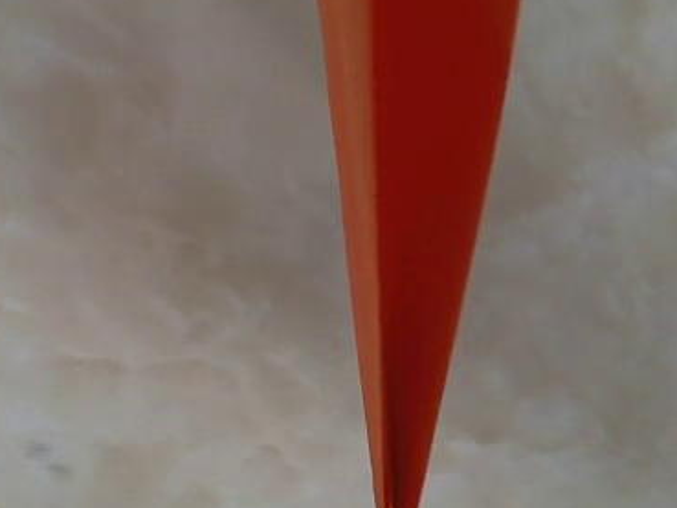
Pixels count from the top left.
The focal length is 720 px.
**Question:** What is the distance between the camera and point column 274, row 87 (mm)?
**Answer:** approximately 221 mm

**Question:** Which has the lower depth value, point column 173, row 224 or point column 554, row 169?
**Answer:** point column 173, row 224

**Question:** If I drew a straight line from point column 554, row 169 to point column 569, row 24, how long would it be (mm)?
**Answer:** approximately 57 mm

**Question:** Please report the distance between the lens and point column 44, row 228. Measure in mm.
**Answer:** approximately 191 mm

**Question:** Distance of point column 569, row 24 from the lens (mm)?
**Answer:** approximately 284 mm

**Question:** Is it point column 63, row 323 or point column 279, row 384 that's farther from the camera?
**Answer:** point column 279, row 384

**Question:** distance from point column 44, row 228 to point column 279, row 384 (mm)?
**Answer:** approximately 85 mm

